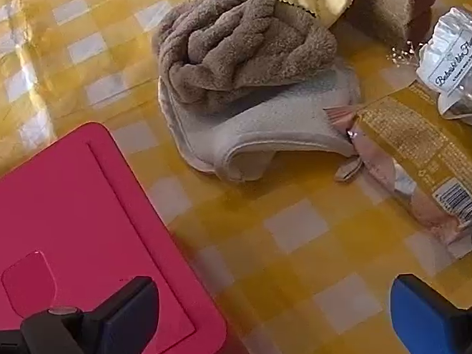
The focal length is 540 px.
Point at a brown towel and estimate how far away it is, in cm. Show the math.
Pixel: (244, 46)
Edges: (157, 69), (312, 13)
Apparent span = √((312 - 157)² + (69 - 13)²) = 165 px
Physical span ≈ 10.4 cm
Distance from the camera = focal length · physical span / apparent span = 540 · 10.4 / 165 = 34.0 cm
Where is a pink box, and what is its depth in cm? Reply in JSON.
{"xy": [58, 232], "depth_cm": 19.4}
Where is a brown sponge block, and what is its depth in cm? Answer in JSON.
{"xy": [397, 3], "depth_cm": 33.1}
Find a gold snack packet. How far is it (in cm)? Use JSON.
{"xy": [437, 168], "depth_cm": 28.0}
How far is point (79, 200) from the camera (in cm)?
20.1
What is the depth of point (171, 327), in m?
0.17
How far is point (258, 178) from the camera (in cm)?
32.4
